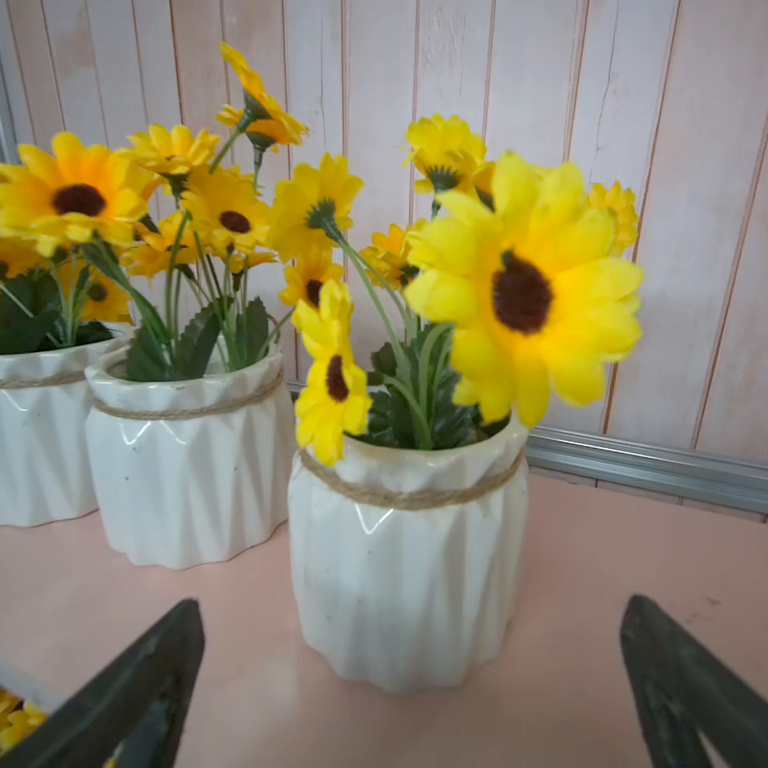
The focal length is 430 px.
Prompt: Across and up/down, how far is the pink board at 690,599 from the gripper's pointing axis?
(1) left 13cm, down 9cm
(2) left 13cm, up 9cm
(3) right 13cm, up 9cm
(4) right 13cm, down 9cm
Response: (4) right 13cm, down 9cm

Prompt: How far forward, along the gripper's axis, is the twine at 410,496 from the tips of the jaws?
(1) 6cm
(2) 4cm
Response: (2) 4cm

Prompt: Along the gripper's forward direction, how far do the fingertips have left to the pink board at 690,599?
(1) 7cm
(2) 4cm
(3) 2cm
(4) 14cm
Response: (1) 7cm

